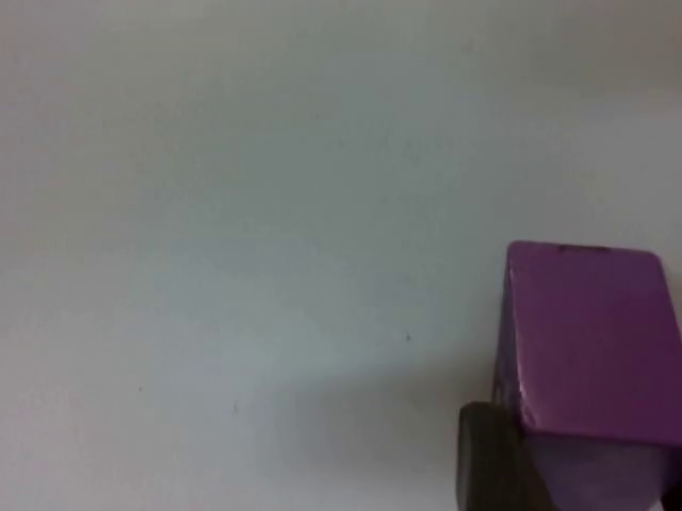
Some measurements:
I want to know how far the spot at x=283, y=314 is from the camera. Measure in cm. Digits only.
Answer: 14.4
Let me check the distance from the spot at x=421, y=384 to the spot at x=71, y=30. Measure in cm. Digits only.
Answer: 11.0
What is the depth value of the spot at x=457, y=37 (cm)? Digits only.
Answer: 13.7
